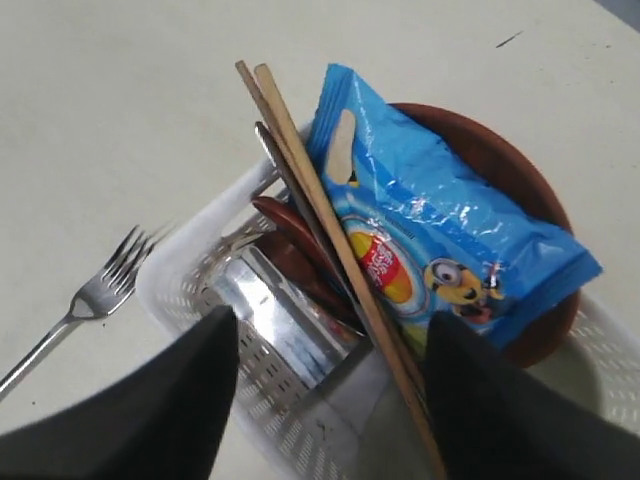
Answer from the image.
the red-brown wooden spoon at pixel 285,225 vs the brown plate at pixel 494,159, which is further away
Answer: The red-brown wooden spoon.
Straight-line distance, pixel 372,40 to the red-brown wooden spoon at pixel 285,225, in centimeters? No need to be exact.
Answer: 18 cm.
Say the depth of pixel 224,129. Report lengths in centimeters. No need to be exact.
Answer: 33 cm.
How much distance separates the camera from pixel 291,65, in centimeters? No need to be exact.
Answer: 34 cm.
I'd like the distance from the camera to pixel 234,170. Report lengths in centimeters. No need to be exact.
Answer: 32 cm.
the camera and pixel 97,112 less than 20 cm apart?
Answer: No.
